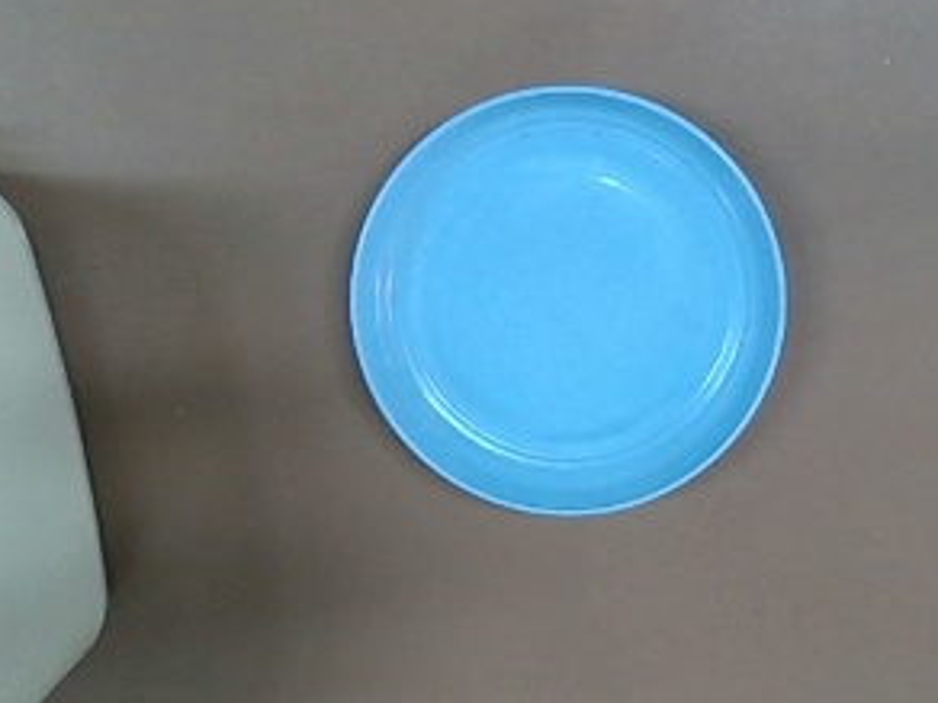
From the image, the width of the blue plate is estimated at 200 mm.
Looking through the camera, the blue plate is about 585 mm away.
